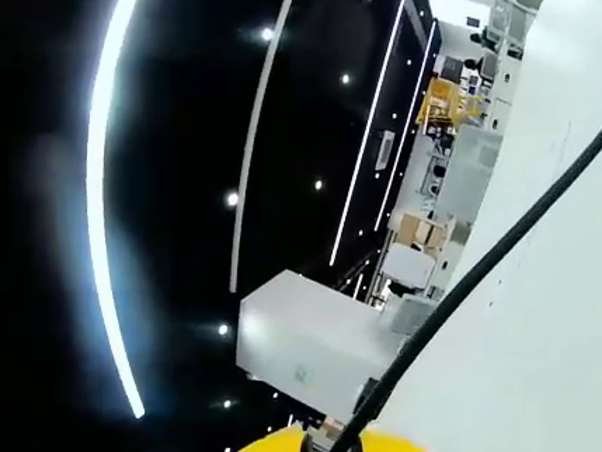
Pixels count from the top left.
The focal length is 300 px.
Q1. How far off is the white block at (303, 339) from whoever took this picture?
(A) 1.80 m
(B) 2.86 m
A1. (B)

Q2. Say the depth of the surface at (336, 351).
(A) 2.69 m
(B) 5.59 m
(C) 0.63 m
(D) 1.30 m
A2. (A)

Q3. The surface at (567, 296) and the surface at (244, 202): which of them is farther from the lens?
(A) the surface at (244, 202)
(B) the surface at (567, 296)
A3. (A)

Q4. Camera distance of the surface at (145, 281)?
(A) 1.51 m
(B) 2.44 m
A4. (B)

Q5. Looking at this photo, would you say the surface at (84, 295) is nearer to the camera than the surface at (375, 79)?
(A) Yes
(B) No
A5. (A)

Q6. What is the distance between the camera and the surface at (319, 301)?
(A) 12.93 m
(B) 6.65 m
(C) 1.76 m
(D) 3.42 m
A6. (D)

Q7. What is the distance between the surface at (567, 296) and the white block at (303, 339), measured point to point?
(A) 2.94 m
(B) 5.04 m
(C) 8.65 m
A7. (A)

